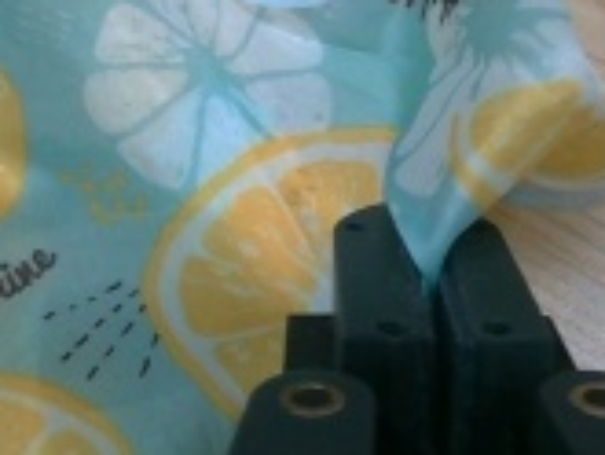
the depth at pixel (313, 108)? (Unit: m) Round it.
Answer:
0.13 m
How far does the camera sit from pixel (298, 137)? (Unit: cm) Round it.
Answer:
12 cm
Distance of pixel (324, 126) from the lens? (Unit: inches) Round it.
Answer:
5 in
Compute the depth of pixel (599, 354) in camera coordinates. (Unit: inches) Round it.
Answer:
5 in
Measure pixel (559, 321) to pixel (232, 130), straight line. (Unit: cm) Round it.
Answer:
6 cm
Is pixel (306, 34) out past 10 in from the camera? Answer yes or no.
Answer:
no
